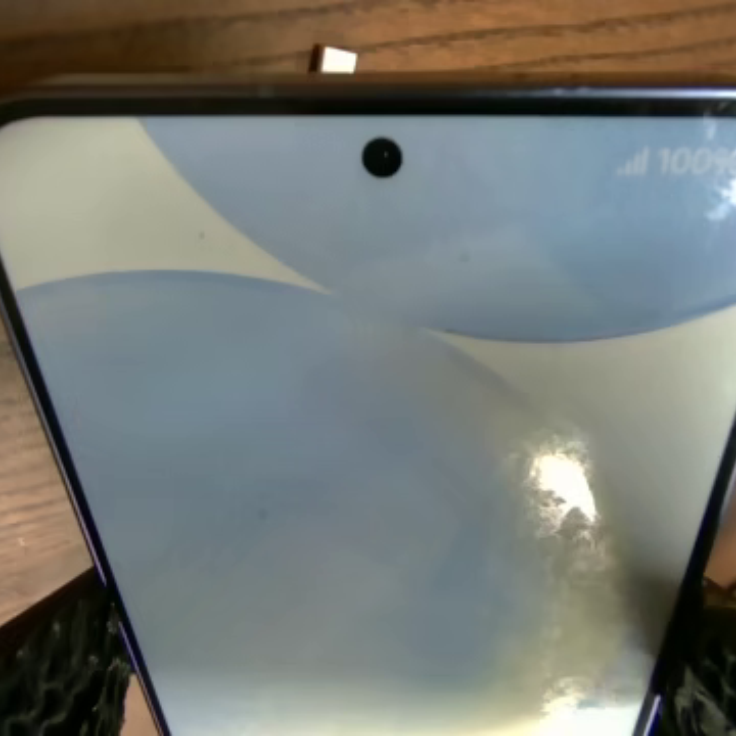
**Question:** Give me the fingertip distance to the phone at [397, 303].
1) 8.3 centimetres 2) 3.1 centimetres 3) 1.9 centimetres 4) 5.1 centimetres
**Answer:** 4

